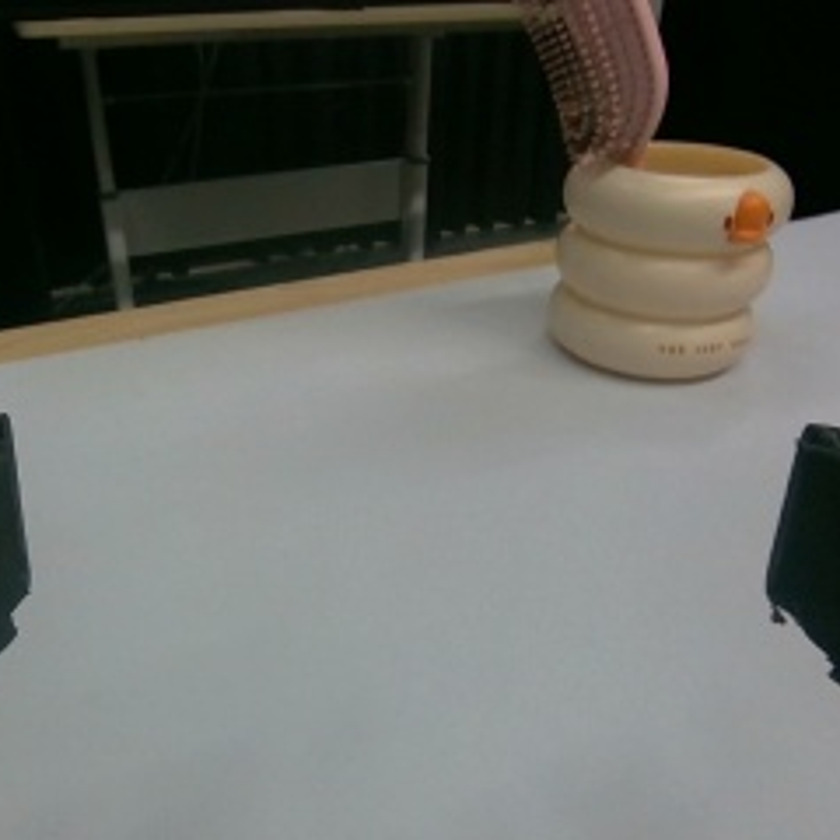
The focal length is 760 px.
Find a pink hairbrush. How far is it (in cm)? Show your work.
Location: (603, 64)
Opposite edges: (549, 91), (662, 53)
Size in the image = sqrt((662 - 549)^2 + (91 - 53)^2) = 119 px
True size: about 5.5 cm
Depth = focal length * true size / size in the image = 760 * 5.5 / 119 = 35.1 cm
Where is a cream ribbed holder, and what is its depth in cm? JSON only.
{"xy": [673, 264], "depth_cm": 34.6}
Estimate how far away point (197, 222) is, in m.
1.776
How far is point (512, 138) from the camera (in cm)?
241.2
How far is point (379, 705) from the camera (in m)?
0.214
